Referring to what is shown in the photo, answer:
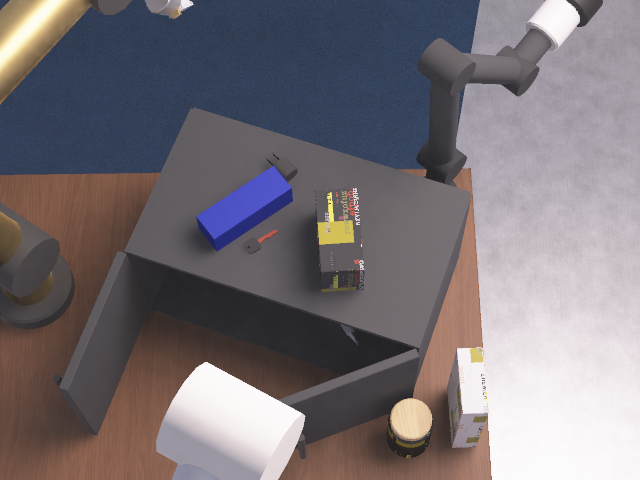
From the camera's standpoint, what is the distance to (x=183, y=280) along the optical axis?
1.995 metres

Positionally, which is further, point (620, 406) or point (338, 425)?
point (620, 406)

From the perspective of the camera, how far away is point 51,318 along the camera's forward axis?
195.7 cm

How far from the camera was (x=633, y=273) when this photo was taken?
117.95 inches

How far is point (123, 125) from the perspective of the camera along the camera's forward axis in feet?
7.772

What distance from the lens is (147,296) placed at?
1.933 m

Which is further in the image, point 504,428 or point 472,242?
point 504,428

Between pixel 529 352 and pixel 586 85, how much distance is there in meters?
0.778

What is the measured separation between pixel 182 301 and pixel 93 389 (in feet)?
0.793

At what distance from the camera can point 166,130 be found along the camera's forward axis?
7.833 ft

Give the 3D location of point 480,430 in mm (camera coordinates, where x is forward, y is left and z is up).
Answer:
(1793, -237, -282)

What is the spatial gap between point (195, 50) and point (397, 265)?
625 millimetres

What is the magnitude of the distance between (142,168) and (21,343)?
2.165 feet

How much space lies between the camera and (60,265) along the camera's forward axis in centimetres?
198.0

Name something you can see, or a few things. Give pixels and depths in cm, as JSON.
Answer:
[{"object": "block", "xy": [245, 208], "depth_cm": 175.2}, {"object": "plug", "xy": [284, 168], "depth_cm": 180.3}]

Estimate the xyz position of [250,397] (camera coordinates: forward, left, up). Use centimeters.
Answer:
(102.1, 5.9, -13.3)

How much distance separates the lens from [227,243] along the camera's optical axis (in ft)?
5.812

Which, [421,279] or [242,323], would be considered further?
[242,323]
